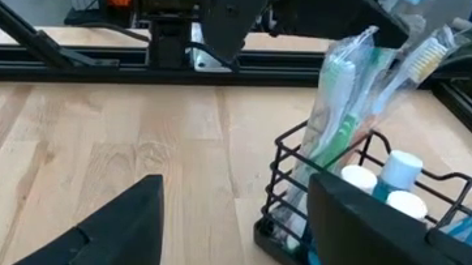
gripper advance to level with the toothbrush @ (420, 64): 18.0 cm
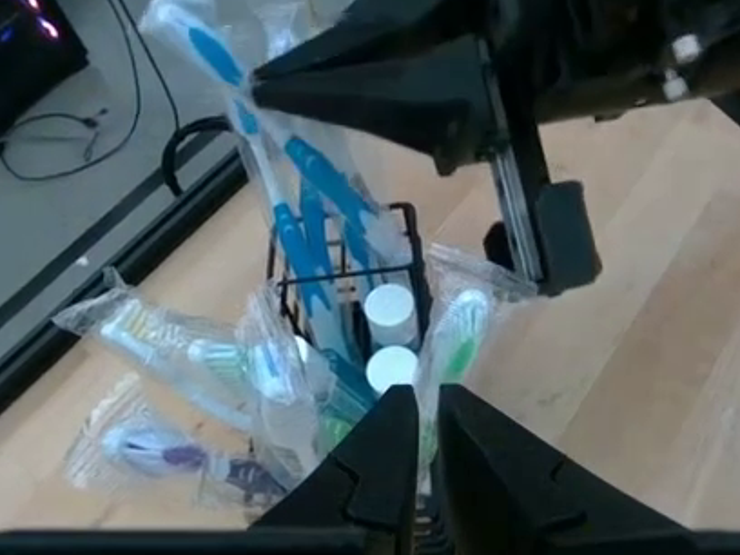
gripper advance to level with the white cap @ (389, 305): 14.5 cm
